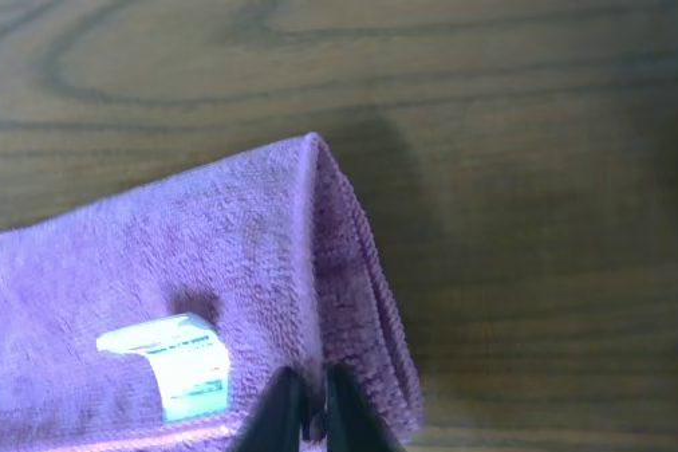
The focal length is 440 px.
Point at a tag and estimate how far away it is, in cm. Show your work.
Position in the image: (178, 342)
Edges: (156, 321), (179, 419)
Span in the image = √((179 − 156)² + (419 − 321)²) = 101 px
Real span ≈ 3.2 cm
Distance = focal length × real span ÷ span in the image = 440 × 3.2 ÷ 101 = 13.9 cm
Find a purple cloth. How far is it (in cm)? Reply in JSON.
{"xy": [47, 290], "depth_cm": 16.7}
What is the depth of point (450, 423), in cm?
12.9
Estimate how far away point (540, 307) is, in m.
0.13
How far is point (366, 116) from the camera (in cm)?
16.0
